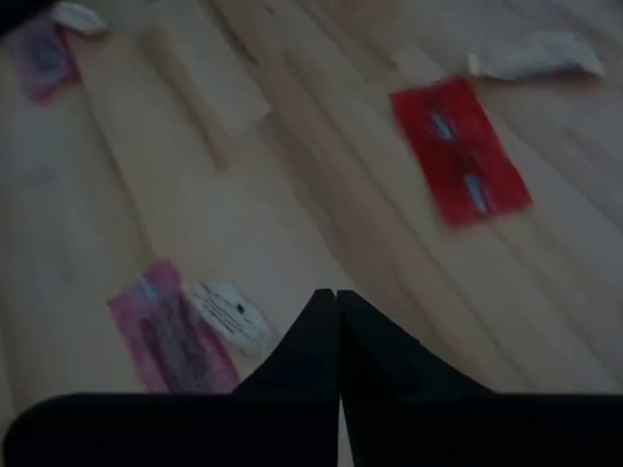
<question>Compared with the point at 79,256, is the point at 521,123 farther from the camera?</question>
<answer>nope</answer>
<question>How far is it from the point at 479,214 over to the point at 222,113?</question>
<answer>21 centimeters</answer>
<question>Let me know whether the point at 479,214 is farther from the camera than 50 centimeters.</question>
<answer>nope</answer>
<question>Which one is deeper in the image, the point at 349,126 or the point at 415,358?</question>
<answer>the point at 349,126</answer>
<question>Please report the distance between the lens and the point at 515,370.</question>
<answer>23 centimeters</answer>
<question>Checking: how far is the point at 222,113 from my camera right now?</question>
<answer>34 centimeters</answer>
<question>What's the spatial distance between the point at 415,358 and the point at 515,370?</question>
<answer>19 centimeters</answer>
